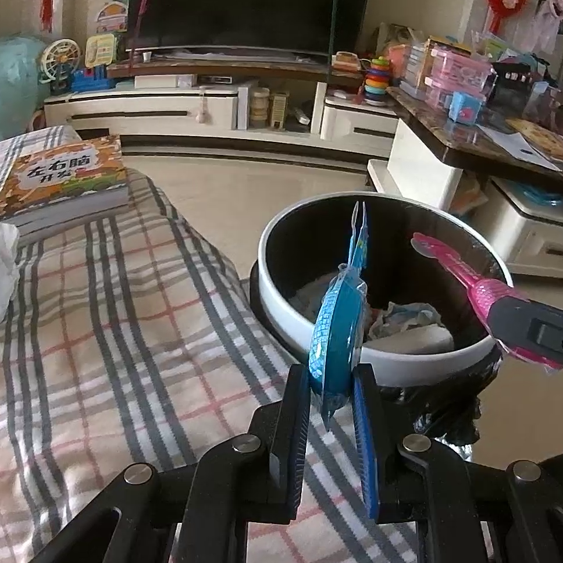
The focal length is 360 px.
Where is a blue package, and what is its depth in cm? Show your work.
Position in the image: (339, 334)
Edge pixels: (317, 312), (364, 320)
Span in pixels = √((364 − 317)² + (320 − 312)²) = 48 px
Actual span ≈ 1.6 cm
Depth = focal length × actual span ÷ span in pixels = 360 × 1.6 ÷ 48 = 12.0 cm
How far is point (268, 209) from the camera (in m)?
1.309
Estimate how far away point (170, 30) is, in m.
1.291
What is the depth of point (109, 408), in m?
0.170
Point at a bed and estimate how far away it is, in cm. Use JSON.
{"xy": [64, 351], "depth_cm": 18.4}
